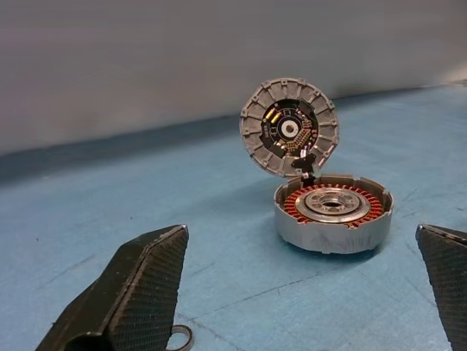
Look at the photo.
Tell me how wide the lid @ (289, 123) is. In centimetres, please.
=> My estimate is 8.5 cm.
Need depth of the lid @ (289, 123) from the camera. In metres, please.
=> Close to 0.303 m.
